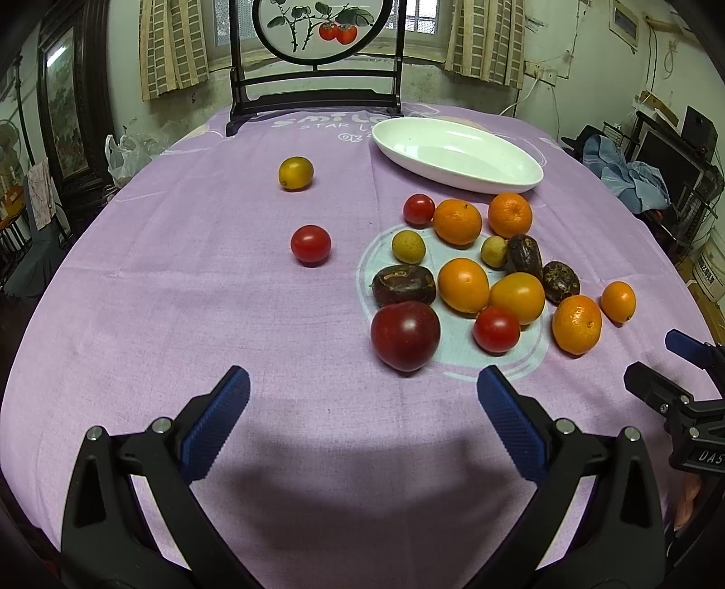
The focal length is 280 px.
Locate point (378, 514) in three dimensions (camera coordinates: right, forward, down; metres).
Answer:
(0.008, 0.102, 0.110)

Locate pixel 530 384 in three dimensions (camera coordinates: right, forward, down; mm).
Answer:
(108, 147, 62)

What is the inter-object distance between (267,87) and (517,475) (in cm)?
132.7

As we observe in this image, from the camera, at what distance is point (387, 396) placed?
14.6cm

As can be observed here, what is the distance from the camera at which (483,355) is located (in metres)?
0.164

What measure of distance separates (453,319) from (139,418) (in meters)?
0.222

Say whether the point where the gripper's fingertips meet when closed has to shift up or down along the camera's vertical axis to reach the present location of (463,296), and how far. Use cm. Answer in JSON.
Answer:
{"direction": "up", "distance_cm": 2.9}

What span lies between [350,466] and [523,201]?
0.258 metres

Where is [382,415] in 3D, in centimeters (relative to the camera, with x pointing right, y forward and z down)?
(1.1, 13.9, 6.9)

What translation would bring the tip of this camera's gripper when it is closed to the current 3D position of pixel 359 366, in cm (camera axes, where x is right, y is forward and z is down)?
(-0.2, 2.9, 1.1)

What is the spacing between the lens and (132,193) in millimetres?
283

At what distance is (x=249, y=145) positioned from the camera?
0.379m

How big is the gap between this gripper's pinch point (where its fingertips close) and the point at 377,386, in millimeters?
30

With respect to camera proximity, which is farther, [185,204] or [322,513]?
[185,204]

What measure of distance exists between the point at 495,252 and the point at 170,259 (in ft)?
0.935

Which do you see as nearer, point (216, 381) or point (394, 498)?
point (394, 498)

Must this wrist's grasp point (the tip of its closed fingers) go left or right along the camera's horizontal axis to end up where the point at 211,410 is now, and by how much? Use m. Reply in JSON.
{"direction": "left", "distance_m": 0.049}

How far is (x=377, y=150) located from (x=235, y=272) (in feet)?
0.889

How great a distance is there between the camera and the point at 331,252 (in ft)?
0.734

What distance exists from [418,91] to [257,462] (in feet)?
4.205

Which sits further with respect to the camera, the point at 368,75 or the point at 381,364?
the point at 368,75

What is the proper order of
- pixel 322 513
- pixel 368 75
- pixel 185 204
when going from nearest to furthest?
pixel 322 513
pixel 185 204
pixel 368 75

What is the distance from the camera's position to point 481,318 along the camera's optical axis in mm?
160

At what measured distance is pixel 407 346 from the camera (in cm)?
13.8

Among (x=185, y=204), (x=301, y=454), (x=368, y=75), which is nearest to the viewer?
(x=301, y=454)

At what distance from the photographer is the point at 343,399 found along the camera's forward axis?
145 mm

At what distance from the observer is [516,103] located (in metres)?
0.894
